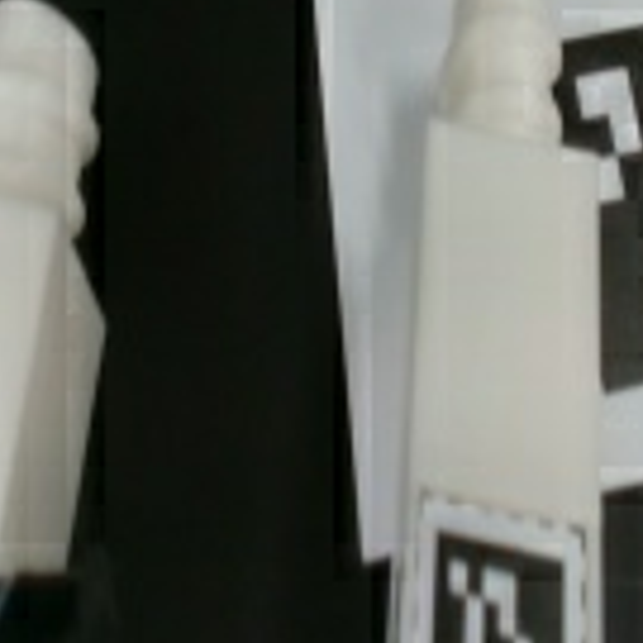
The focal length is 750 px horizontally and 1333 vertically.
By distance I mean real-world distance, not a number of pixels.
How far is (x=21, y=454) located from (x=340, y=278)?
0.06 metres

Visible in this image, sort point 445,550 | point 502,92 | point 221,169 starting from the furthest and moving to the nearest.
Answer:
point 221,169
point 502,92
point 445,550

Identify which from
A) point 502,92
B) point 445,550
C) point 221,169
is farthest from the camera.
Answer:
point 221,169

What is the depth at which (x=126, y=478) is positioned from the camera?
14.9cm

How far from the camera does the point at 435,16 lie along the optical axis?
0.560 ft

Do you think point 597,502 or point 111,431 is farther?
point 111,431

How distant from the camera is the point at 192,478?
14.9cm

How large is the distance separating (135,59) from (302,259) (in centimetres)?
4.6

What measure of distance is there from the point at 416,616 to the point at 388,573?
0.101 ft

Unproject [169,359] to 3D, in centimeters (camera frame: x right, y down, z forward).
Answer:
(-3.0, 0.4, 15.4)

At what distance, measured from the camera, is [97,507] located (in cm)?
14.8

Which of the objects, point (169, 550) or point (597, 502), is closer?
point (597, 502)

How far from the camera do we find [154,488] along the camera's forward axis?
0.488ft

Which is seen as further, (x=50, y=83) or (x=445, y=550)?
(x=50, y=83)

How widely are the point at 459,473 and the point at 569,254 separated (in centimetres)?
2.9

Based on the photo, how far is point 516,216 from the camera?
0.13 metres

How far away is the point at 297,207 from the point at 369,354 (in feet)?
0.08

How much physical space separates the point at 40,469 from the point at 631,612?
0.11 metres

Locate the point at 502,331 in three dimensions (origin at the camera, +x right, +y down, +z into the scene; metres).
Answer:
(0.030, 0.001, 0.123)

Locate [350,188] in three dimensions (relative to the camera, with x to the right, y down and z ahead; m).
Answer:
(0.006, -0.016, 0.162)

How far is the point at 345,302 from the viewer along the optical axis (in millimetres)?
156

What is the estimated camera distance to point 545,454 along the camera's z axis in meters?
0.12

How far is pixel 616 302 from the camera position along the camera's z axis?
0.15 m
